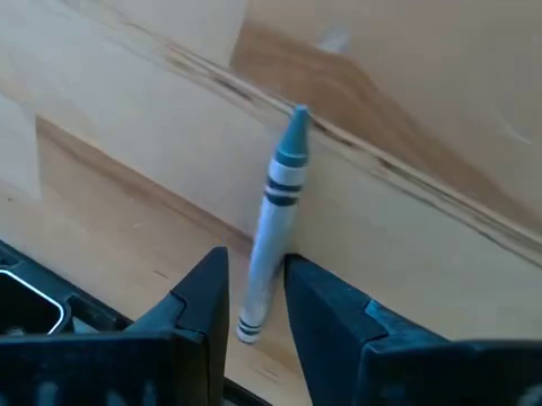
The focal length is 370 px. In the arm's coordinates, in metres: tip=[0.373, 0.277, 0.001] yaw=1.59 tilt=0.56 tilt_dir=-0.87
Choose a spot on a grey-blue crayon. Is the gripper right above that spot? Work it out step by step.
Grey-blue crayon: at (278, 186)
Going straight down, the gripper lands at: (267, 265)
Offset right in the picture: about 0.001 m
Offset up in the picture: about 0.031 m
Picture right, in the arm's axes = (cos(yaw), sin(yaw)) = (cos(1.59), sin(1.59)) = (-0.019, 1.000)
Picture up, in the arm's axes = (-sin(yaw), cos(yaw)) = (-1.000, -0.019)
Move = offset right * picture right + offset up * picture up = 0.001 * (-0.019, 1.000) + 0.031 * (-1.000, -0.019) = (-0.031, 0.000) m
New position = tip + move = (0.373, 0.277) + (-0.031, 0.000) = (0.342, 0.277) m
Length of the move = sqrt((-0.031)^2 + 0.000^2) = 0.031 m
Lined up (within 0.02 m)? 0.031 >= 0.02, so no
